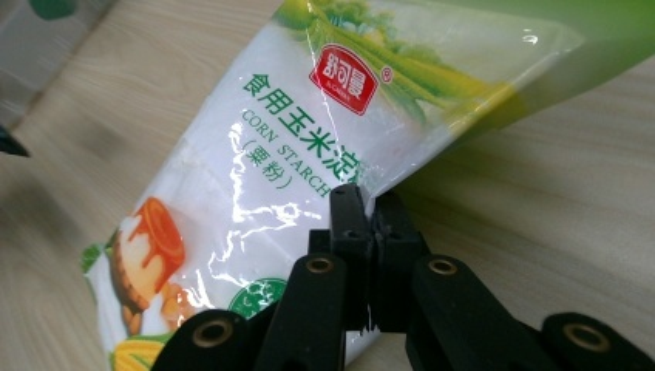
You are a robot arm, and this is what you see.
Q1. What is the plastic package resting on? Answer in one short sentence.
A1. The package is resting on a light wood-grain surface.

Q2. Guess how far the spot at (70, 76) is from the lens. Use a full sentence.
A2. Along the camera's viewing axis, the spot at (70, 76) is 32.0 centimetres out.

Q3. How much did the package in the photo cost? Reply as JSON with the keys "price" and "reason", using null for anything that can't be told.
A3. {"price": null, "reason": "The photo doesn't show what the package cost."}

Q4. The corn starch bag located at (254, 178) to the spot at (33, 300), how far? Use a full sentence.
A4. As the crow flies, the corn starch bag located at (254, 178) to the spot at (33, 300) is 20.8 centimetres.

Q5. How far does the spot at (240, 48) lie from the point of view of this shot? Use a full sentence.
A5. The scene depth at the spot at (240, 48) is 22.9 centimetres.

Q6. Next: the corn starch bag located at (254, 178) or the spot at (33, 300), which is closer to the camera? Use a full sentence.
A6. When the corn starch bag located at (254, 178) and the spot at (33, 300) are compared by distance to the camera, the closer is the corn starch bag located at (254, 178).

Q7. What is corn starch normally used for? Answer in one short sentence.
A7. It is normally used in cooking, for example to thicken sauces and soups.

